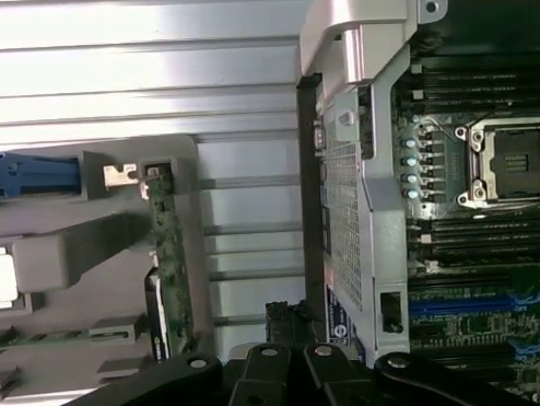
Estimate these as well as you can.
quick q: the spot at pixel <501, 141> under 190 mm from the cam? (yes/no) no
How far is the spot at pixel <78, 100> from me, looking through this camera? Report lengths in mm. 362 mm
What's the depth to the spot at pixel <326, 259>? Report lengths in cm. 34.2 cm
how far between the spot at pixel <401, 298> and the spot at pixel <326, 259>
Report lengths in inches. 5.3 in
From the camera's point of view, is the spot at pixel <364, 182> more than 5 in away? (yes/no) yes
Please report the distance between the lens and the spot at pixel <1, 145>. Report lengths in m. 0.364 m
